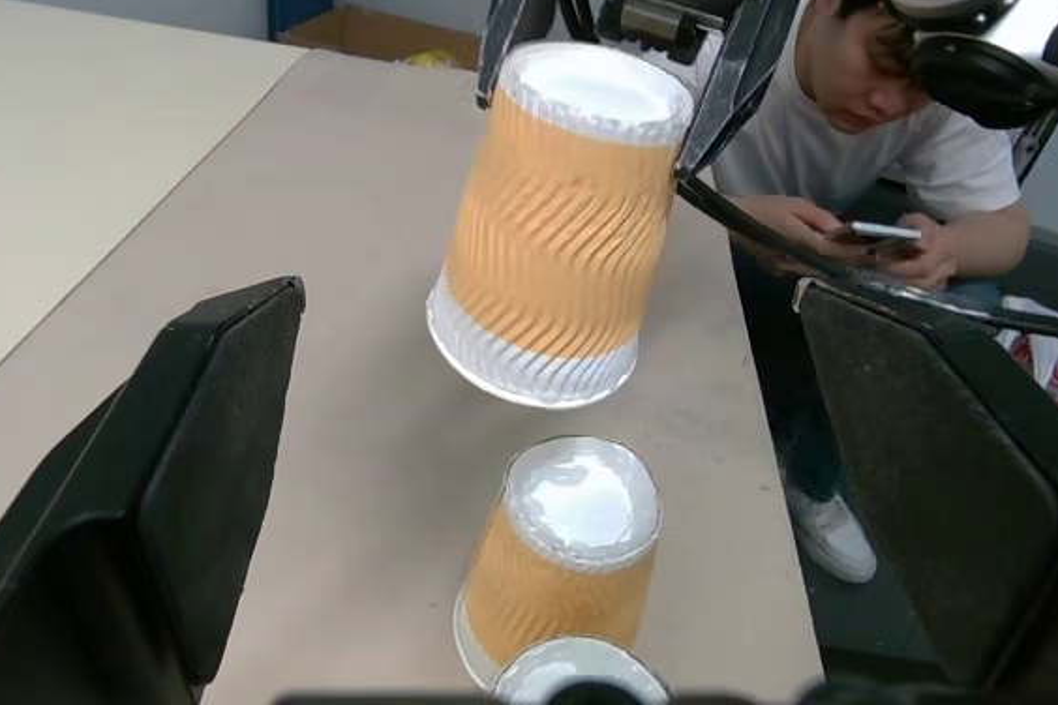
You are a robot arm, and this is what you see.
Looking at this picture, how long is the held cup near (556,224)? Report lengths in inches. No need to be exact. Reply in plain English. The length of the held cup near (556,224) is about 4 inches.
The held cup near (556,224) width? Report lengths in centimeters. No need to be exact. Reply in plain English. The real width of the held cup near (556,224) is roughly 6 centimeters.
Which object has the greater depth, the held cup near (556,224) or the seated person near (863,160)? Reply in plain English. Of the held cup near (556,224) and the seated person near (863,160), the camera is farther from the seated person.
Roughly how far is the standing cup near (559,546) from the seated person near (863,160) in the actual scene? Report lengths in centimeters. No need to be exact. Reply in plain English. The seated person near (863,160) lies at a distance from the standing cup near (559,546) of about 89 centimeters.
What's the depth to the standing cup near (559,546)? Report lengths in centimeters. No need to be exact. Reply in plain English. The range from the camera to the standing cup near (559,546) is 22 centimeters.
